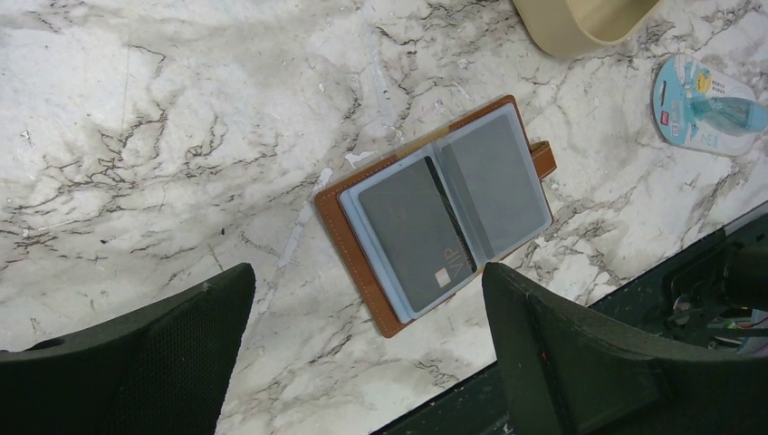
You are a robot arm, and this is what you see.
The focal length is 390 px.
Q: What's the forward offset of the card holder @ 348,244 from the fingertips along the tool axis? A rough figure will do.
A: 6 cm ahead.
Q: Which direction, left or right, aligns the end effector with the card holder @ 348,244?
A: The card holder @ 348,244? left.
